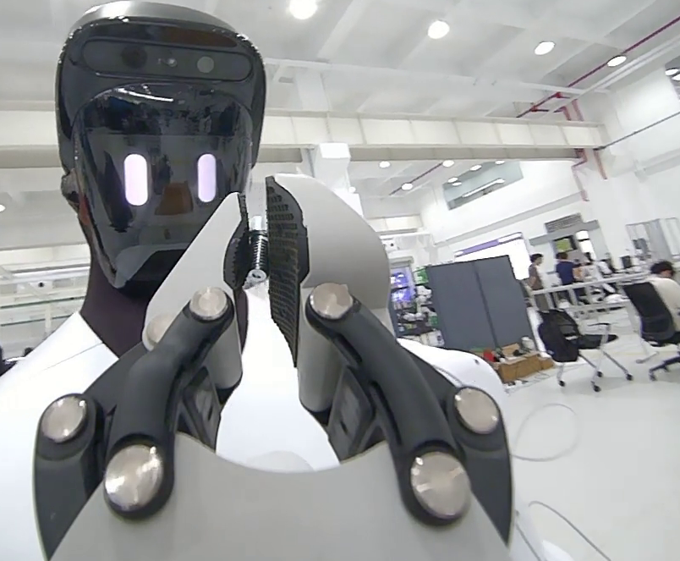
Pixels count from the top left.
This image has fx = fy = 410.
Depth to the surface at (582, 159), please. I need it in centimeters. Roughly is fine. About 680 centimeters.
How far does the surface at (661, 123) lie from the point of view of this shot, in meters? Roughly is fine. 6.09 meters, roughly.
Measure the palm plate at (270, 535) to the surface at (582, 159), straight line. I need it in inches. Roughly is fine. Best guess: 318 inches.
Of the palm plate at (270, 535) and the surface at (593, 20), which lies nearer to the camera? the palm plate at (270, 535)
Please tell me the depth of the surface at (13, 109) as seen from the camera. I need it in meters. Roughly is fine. 3.57 meters, roughly.
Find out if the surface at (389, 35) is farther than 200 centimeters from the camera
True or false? True.
